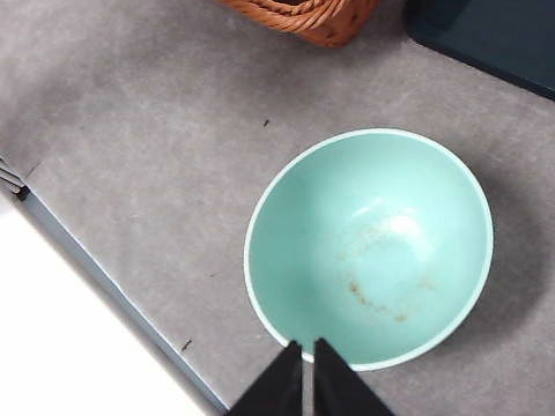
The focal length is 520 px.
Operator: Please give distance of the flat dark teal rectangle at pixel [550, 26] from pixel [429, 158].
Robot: Around 12.0 centimetres, point to point.
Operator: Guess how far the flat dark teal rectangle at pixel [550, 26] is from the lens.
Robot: It's roughly 30.2 centimetres from the lens.
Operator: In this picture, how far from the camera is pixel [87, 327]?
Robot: Maybe 35.8 centimetres.
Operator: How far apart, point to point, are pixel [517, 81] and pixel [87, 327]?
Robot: About 31.3 centimetres.
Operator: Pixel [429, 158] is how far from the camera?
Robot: I'd say 26.6 centimetres.
